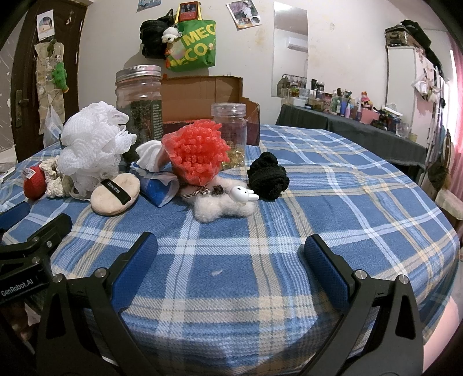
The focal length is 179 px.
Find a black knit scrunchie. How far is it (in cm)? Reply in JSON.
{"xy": [268, 176], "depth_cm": 15.0}
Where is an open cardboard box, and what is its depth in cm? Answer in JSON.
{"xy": [202, 95], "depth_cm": 48.2}
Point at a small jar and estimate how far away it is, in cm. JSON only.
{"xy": [228, 130], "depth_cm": 19.2}
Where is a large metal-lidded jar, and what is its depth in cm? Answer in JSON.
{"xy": [138, 101], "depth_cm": 15.8}
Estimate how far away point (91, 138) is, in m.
0.117
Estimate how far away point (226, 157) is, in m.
0.139
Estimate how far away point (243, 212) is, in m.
0.134
